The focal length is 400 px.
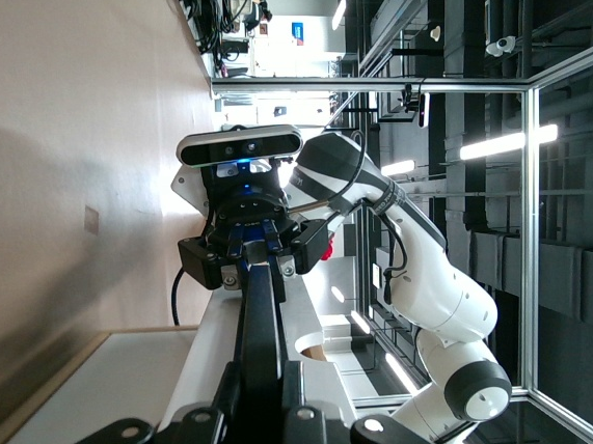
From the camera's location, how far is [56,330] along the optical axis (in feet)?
1.004

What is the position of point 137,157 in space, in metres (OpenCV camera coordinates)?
(-0.213, -0.087, 0.537)

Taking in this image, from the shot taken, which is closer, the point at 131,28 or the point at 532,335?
the point at 131,28

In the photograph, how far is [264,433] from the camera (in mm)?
133

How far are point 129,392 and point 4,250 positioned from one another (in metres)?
0.126

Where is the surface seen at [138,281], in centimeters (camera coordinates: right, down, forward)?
(-20.6, 7.8, 51.9)

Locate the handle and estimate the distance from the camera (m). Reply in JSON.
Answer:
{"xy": [261, 312], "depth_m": 0.174}

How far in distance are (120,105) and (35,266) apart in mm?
262

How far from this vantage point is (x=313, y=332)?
0.748 ft

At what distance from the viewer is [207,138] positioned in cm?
33.1

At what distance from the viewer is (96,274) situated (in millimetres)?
384

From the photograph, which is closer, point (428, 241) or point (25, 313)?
point (25, 313)

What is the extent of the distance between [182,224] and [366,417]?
756 millimetres

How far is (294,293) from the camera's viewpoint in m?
0.282

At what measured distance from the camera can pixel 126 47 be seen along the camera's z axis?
50.6 cm

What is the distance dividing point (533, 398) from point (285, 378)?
1.753 meters

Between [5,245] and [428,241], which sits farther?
[428,241]

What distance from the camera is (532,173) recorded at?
4.971ft
